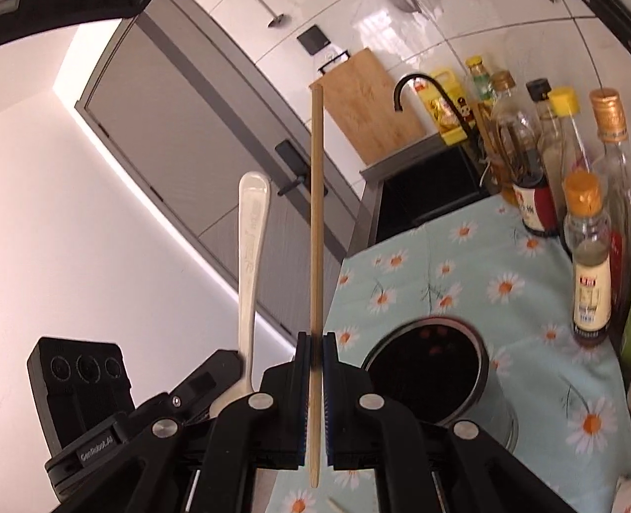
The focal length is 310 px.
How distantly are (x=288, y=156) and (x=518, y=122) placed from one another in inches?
37.68

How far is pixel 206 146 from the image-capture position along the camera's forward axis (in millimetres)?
1226

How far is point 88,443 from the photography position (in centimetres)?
9.5

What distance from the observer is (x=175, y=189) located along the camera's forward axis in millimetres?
1403

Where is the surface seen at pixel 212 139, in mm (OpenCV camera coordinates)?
(-441, -509, 1199)

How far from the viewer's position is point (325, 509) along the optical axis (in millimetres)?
289

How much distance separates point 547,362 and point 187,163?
4.806 ft

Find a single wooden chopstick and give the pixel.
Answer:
(316, 217)

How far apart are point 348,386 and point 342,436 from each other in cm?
2.0

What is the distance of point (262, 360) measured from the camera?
176.9cm

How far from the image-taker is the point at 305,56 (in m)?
0.895

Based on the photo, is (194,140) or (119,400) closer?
(119,400)

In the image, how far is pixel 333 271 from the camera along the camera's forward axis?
58.98 inches

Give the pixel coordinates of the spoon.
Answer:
(249, 277)

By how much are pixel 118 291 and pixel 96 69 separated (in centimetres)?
115.5

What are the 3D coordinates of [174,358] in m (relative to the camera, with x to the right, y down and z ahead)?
(-0.707, 0.502, 1.347)

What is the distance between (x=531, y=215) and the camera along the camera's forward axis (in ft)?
1.278

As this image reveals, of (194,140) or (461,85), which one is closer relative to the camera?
(461,85)
